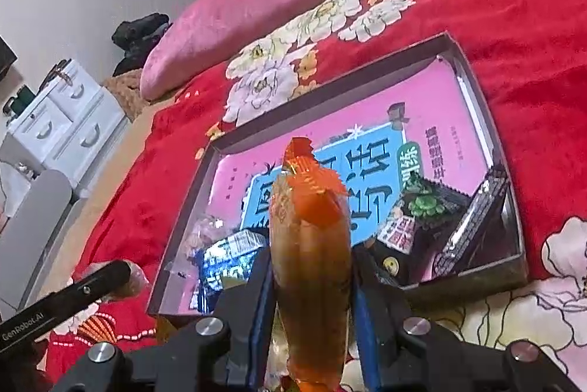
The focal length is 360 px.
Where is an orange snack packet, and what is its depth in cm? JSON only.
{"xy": [310, 216], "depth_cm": 9.1}
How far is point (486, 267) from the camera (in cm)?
15.0
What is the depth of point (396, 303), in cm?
8.7
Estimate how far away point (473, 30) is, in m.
0.305
